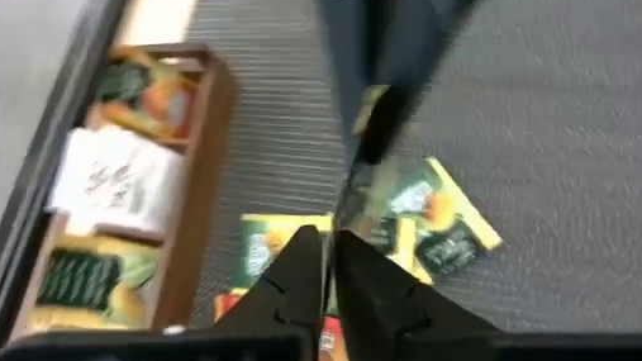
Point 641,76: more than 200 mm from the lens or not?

yes

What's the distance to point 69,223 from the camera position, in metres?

0.296 m.

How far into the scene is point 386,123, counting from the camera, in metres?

0.098 m.

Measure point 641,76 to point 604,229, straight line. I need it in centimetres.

About 11.9 cm.

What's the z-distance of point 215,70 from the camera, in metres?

Somewhere near 0.341 m.

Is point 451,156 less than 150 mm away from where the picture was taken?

no

